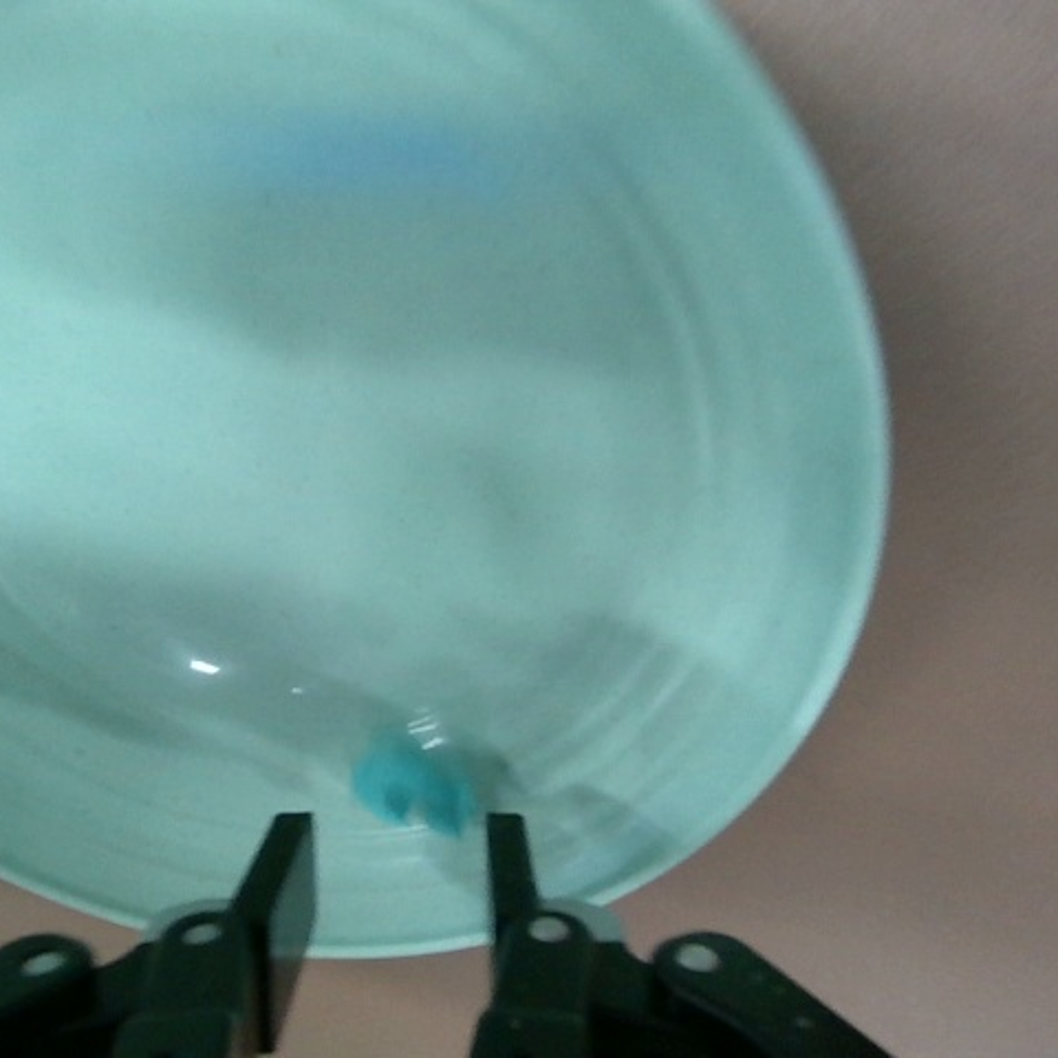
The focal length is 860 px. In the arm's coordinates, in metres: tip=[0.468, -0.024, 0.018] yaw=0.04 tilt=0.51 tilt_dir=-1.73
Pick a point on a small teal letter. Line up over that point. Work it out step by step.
Small teal letter: at (411, 783)
Spot straight below the gripper: (404, 815)
Error right in the picture ≈ 0.001 m
Error up in the picture ≈ 0.008 m
Picture right, in the arm's axes = (cos(yaw), sin(yaw)) = (cos(0.04), sin(0.04)) = (0.999, 0.040)
Picture up, in the arm's axes = (-sin(yaw), cos(yaw)) = (-0.040, 0.999)
Move = error right × picture right + error up × picture up = 0.001 × (0.999, 0.040) + 0.008 × (-0.040, 0.999) = (0.001, 0.008) m
Target = tip + move = (0.468, -0.024) + (0.001, 0.008) = (0.469, -0.016) m
Length of the move = √(0.001² + 0.008²) = 0.008 m
Lined up before the move (within 0.02 m)? 0.008 < 0.02, so yes
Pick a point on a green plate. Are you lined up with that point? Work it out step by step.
Green plate: at (289, 397)
Spot straight below the gripper: (404, 815)
Error right in the picture ≈ -0.017 m
Error up in the picture ≈ 0.085 m
Picture right, in the arm's axes = (cos(yaw), sin(yaw)) = (cos(0.04), sin(0.04)) = (0.999, 0.040)
Picture up, in the arm's axes = (-sin(yaw), cos(yaw)) = (-0.040, 0.999)
Move = error right × picture right + error up × picture up = -0.017 × (0.999, 0.040) + 0.085 × (-0.040, 0.999) = (-0.020, 0.084) m
Target = tip + move = (0.468, -0.024) + (-0.020, 0.084) = (0.448, 0.060) m
Length of the move = √((-0.020)² + 0.084²) = 0.086 m
Lined up (within 0.02 m)? 0.086 ≥ 0.02, so no
